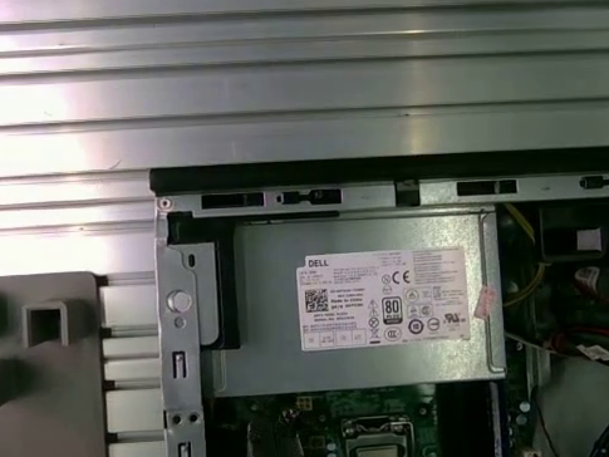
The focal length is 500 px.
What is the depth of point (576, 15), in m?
0.391
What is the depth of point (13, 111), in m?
0.379
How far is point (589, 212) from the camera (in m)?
0.228
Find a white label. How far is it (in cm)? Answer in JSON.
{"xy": [387, 296], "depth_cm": 22.4}
